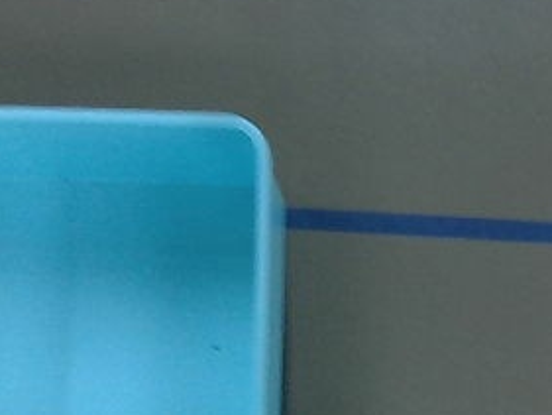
The distance from the camera to point (260,111) is 19.3in.
Going straight from point (260,111) to the bin at (14,400) covers 7.6in.
The bin at (14,400) lies at roughly 18.8in from the camera.
Point (358,343) lies at a distance from point (413,213) of about 2.9in.
